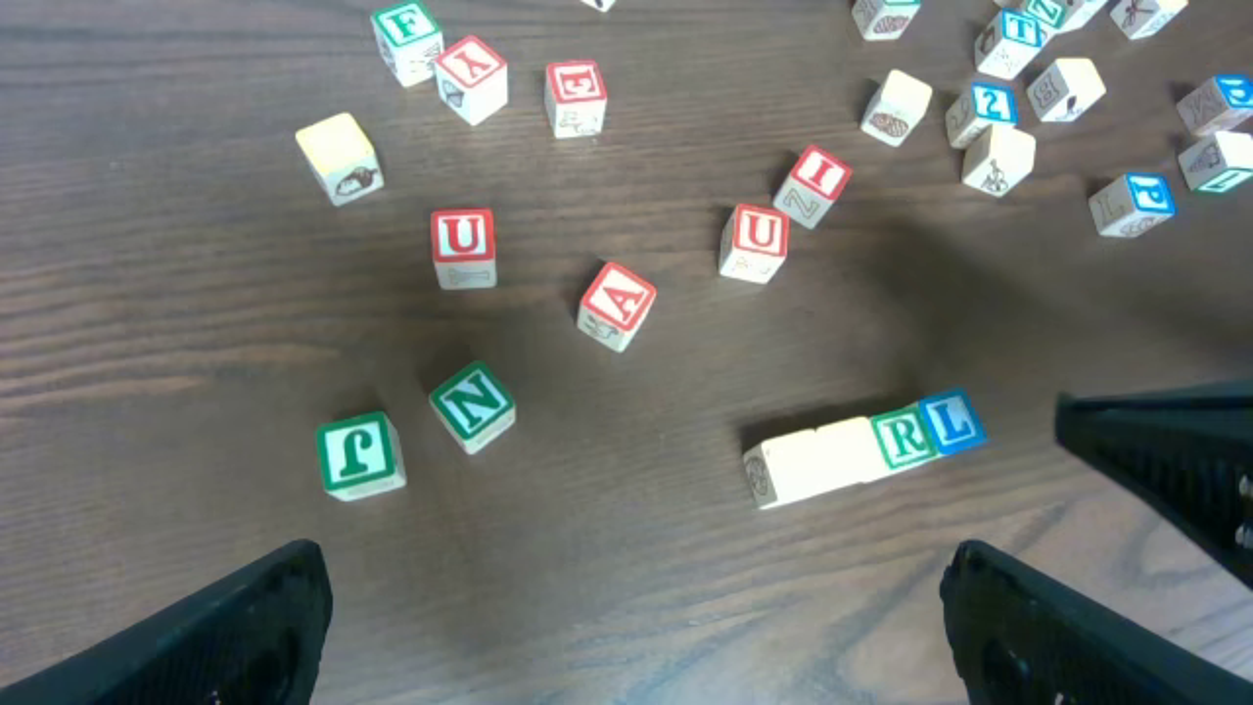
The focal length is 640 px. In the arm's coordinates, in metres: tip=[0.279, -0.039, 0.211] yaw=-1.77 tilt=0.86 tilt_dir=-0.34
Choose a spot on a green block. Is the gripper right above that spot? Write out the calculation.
Green block: pixel (472, 400)
Where the gripper would land: (550, 604)
Gap right in the image ≈ -0.042 m
Gap up in the image ≈ 0.085 m
Image right, in the arm's axes = (cos(yaw), sin(yaw)) = (cos(-1.77), sin(-1.77)) = (-0.198, -0.980)
Image up, in the arm's axes = (-sin(yaw), cos(yaw)) = (0.980, -0.198)
Move = gap right × image right + gap up × image up = -0.042 × (-0.198, -0.980) + 0.085 × (0.980, -0.198) = (0.092, 0.024) m
New position = tip + move = (0.279, -0.039) + (0.092, 0.024) = (0.371, -0.015) m
Distance to move = √(0.092² + 0.024²) = 0.095 m
Lined up (within 0.02 m)? 0.095 ≥ 0.02, so no
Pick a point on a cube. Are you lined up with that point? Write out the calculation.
Cube: pixel (337, 147)
Where the gripper would land: (550, 604)
Gap right in the image ≈ -0.123 m
Gap up in the image ≈ 0.215 m
Image right, in the arm's axes = (cos(yaw), sin(yaw)) = (cos(-1.77), sin(-1.77)) = (-0.198, -0.980)
Image up, in the arm's axes = (-sin(yaw), cos(yaw)) = (0.980, -0.198)
Move = gap right × image right + gap up × image up = -0.123 × (-0.198, -0.980) + 0.215 × (0.980, -0.198) = (0.235, 0.078) m
New position = tip + move = (0.279, -0.039) + (0.235, 0.078) = (0.514, 0.039) m
Distance to move = √(0.235² + 0.078²) = 0.248 m
Lined up (within 0.02 m)? 0.248 ≥ 0.02, so no
